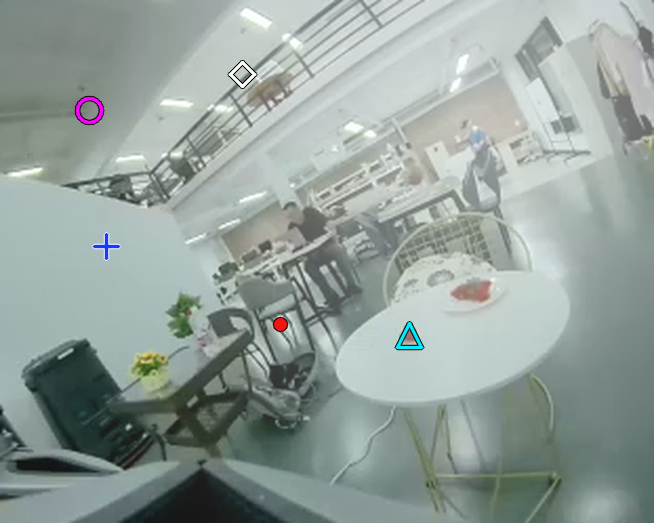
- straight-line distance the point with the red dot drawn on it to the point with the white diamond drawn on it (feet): 15.0
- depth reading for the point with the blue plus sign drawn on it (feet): 9.9
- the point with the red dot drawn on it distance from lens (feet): 10.4
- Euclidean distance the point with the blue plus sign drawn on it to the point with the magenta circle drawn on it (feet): 13.2
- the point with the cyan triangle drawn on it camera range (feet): 2.3
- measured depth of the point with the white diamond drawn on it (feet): 17.3
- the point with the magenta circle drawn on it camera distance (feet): 16.1
